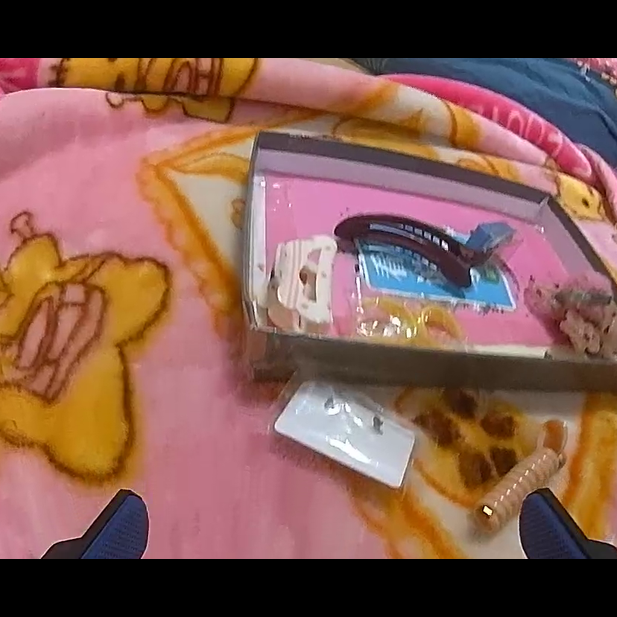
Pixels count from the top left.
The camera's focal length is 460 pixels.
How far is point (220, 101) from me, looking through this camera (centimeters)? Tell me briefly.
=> The distance from the camera to point (220, 101) is 46.4 centimeters.
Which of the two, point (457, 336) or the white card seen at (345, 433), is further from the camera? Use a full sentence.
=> Checking point (457, 336) against the white card seen at (345, 433), the farther from the camera turns out to be point (457, 336).
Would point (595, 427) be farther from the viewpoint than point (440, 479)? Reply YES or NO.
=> YES
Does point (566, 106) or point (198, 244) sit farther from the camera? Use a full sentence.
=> Looking at point (566, 106) and point (198, 244), the one further back is point (566, 106).
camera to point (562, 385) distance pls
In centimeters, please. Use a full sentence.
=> From where the picture was taken, point (562, 385) is about 27.1 centimeters away.
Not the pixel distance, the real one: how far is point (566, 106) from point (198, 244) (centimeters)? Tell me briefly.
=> The 3D distance between point (566, 106) and point (198, 244) comes to 56.3 centimeters.
